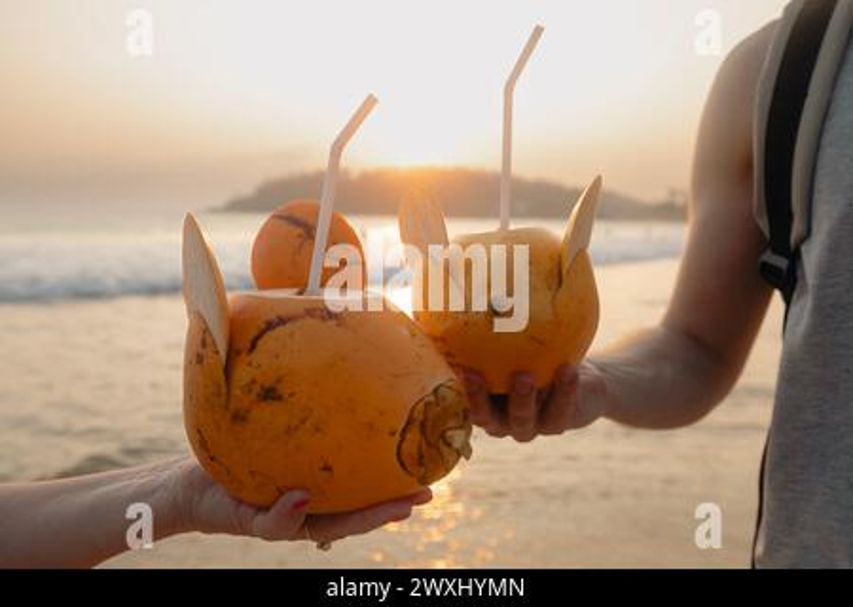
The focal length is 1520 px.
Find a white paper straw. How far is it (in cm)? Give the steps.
Location: (508, 128)
Opposite edges: (501, 228), (537, 25)
Size in the image = √((537 - 501)² + (228 - 25)²) = 206 px
True size ≈ 15.4 cm
Distance from the camera = focal length · true size / size in the image = 1520 · 15.4 / 206 = 113.6 cm
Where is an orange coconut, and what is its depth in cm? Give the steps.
Location: (313, 395)
Opposite edges: (188, 342), (461, 456)
Size in the image = √((461 - 188)² + (456 - 342)²) = 296 px
True size ≈ 20.1 cm
Distance from the camera = focal length · true size / size in the image = 1520 · 20.1 / 296 = 103.2 cm
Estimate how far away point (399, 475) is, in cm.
104.9
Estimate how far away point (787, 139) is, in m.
1.306
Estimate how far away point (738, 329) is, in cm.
156.3
